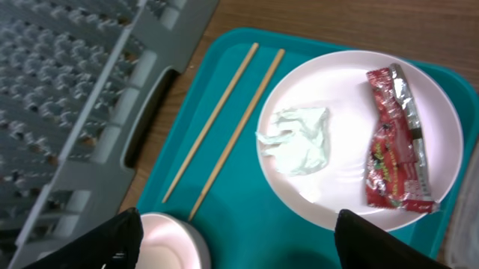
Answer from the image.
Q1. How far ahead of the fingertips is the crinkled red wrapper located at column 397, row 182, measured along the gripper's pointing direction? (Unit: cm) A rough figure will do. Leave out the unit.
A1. 11

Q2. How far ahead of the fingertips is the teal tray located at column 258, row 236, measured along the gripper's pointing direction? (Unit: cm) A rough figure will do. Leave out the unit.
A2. 12

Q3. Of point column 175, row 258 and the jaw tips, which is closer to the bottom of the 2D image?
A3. point column 175, row 258

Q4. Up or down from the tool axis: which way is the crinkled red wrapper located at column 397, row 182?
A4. down

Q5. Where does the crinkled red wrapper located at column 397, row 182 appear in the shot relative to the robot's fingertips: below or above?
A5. above

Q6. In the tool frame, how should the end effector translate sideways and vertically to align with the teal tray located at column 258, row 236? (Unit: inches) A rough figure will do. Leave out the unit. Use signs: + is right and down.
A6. 1, 6

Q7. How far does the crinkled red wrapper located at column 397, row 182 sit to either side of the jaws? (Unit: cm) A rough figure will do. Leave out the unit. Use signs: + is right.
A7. 15

